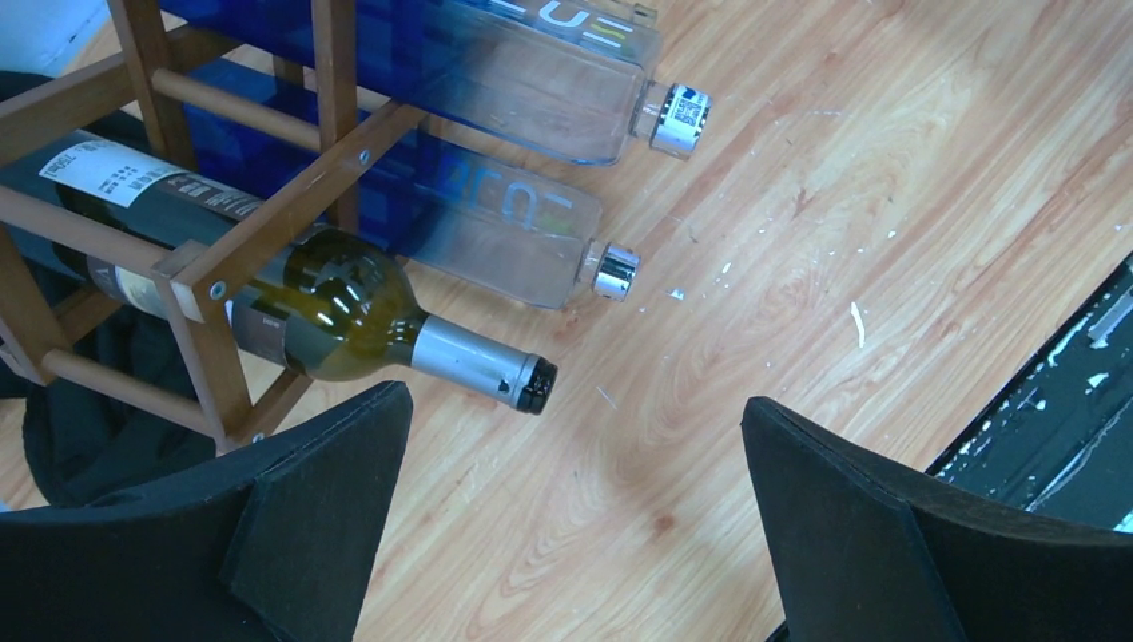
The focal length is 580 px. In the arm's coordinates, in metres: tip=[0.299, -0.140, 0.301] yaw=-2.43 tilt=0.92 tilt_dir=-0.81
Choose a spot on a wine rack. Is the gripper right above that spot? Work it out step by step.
Wine rack: pixel (198, 273)
Spot straight below the gripper: (600, 369)
Gap right in the image ≈ -0.138 m
Gap up in the image ≈ 0.037 m
Image right, in the arm's axes = (cos(yaw), sin(yaw)) = (cos(-2.43), sin(-2.43)) = (-0.757, -0.653)
Image up, in the arm's axes = (-sin(yaw), cos(yaw)) = (0.653, -0.757)
Move = gap right * image right + gap up * image up = -0.138 * (-0.757, -0.653) + 0.037 * (0.653, -0.757) = (0.129, 0.062) m
New position = tip + move = (0.299, -0.140) + (0.129, 0.062) = (0.428, -0.078) m
Distance to move = sqrt(0.129^2 + 0.062^2) = 0.143 m
Lined up (within 0.02 m)? 0.143 >= 0.02, so no
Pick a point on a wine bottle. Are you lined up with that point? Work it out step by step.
Wine bottle: pixel (328, 317)
Spot straight below the gripper: (600, 369)
Gap right in the image ≈ -0.120 m
Gap up in the image ≈ 0.025 m
Image right, in the arm's axes = (cos(yaw), sin(yaw)) = (cos(-2.43), sin(-2.43)) = (-0.757, -0.653)
Image up, in the arm's axes = (-sin(yaw), cos(yaw)) = (0.653, -0.757)
Move = gap right * image right + gap up * image up = -0.120 * (-0.757, -0.653) + 0.025 * (0.653, -0.757) = (0.107, 0.059) m
New position = tip + move = (0.299, -0.140) + (0.107, 0.059) = (0.406, -0.081) m
Distance to move = sqrt(0.107^2 + 0.059^2) = 0.122 m
Lined up (within 0.02 m)? 0.122 >= 0.02, so no
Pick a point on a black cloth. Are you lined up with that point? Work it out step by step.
Black cloth: pixel (100, 447)
Spot straight below the gripper: (600, 369)
Gap right in the image ≈ -0.351 m
Gap up in the image ≈ -0.062 m
Image right, in the arm's axes = (cos(yaw), sin(yaw)) = (cos(-2.43), sin(-2.43)) = (-0.757, -0.653)
Image up, in the arm's axes = (-sin(yaw), cos(yaw)) = (0.653, -0.757)
Move = gap right * image right + gap up * image up = -0.351 * (-0.757, -0.653) + (-0.062) * (0.653, -0.757) = (0.225, 0.276) m
New position = tip + move = (0.299, -0.140) + (0.225, 0.276) = (0.524, 0.136) m
Distance to move = sqrt(0.225^2 + 0.276^2) = 0.356 m
Lined up (within 0.02 m)? 0.356 >= 0.02, so no
